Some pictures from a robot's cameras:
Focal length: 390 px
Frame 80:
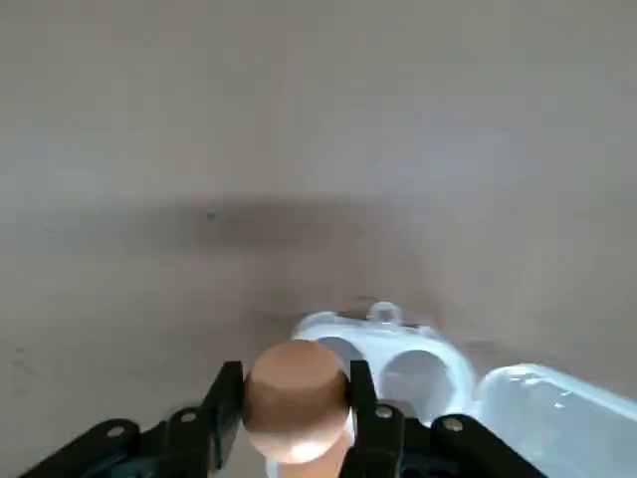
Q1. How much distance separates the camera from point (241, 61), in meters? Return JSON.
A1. {"value_m": 0.22}

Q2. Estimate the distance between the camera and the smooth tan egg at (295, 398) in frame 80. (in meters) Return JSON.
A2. {"value_m": 0.14}

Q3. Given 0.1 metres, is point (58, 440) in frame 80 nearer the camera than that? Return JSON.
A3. {"value": false}

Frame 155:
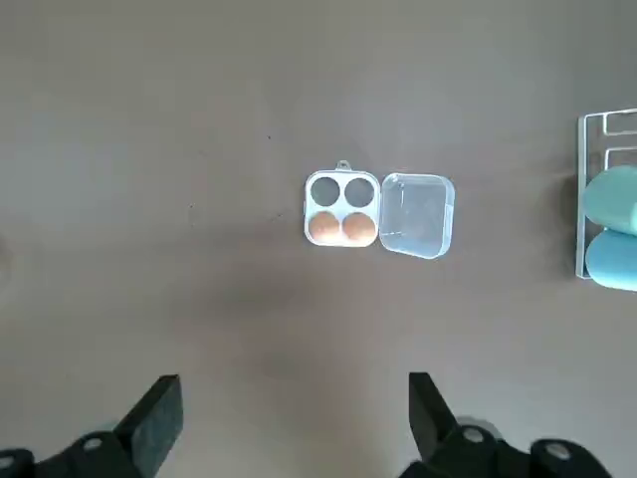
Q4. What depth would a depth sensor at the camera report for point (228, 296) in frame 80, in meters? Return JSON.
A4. {"value_m": 0.24}

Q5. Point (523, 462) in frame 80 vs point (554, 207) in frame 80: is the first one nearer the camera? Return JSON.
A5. {"value": true}

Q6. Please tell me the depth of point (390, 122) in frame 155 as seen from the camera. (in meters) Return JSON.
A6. {"value_m": 0.54}

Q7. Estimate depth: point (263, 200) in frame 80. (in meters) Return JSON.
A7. {"value_m": 0.23}

